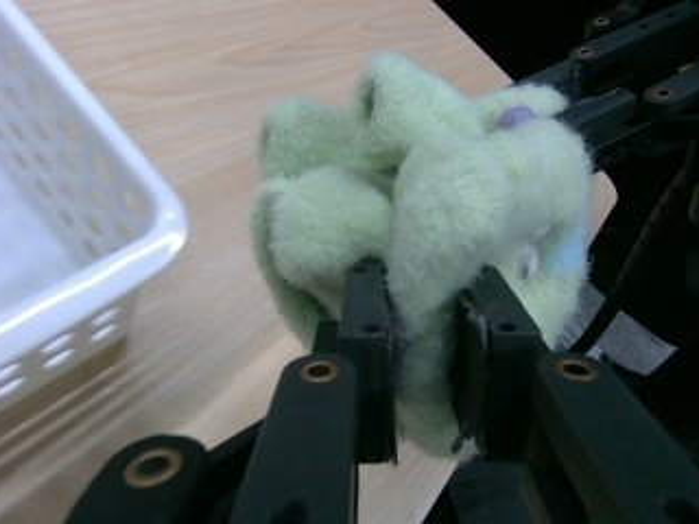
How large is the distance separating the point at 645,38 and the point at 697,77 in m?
0.03

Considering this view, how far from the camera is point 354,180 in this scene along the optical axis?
3.88 inches

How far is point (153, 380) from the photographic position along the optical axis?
18.5 cm

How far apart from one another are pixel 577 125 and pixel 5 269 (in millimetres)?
205

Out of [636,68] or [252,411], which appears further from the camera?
[252,411]

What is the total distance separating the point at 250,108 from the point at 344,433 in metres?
0.26

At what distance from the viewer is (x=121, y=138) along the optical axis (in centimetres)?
13.5

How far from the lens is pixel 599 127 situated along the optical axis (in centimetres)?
13.8

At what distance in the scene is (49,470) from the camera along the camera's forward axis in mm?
158

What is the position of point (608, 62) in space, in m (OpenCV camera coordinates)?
(0.089, -0.069, 0.156)

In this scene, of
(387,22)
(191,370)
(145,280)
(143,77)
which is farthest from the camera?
(387,22)

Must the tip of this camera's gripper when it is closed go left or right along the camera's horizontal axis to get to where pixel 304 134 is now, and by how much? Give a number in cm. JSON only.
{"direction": "left", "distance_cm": 2.8}

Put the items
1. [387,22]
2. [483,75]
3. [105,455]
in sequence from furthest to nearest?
[483,75] > [387,22] > [105,455]

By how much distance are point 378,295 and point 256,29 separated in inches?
11.95

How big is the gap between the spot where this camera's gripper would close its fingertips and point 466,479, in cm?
24.7

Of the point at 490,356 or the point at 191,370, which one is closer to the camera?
the point at 490,356

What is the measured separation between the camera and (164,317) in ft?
0.65

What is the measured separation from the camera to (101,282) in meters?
0.11

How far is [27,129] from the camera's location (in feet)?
0.54

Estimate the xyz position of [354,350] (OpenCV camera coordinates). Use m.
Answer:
(0.001, 0.014, 0.073)

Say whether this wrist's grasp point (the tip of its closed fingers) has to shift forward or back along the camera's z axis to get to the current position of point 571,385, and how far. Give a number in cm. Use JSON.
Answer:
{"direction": "back", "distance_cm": 5.1}

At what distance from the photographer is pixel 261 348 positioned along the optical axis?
0.21 meters

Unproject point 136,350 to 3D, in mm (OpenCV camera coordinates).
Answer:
(-82, 34, 188)

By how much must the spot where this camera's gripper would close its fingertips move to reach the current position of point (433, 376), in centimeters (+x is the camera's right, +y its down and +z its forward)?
(-0.2, 1.5, -2.4)

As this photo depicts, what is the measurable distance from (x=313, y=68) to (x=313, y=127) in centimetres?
24.4

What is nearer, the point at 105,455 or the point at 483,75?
the point at 105,455

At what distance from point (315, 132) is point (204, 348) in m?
0.12
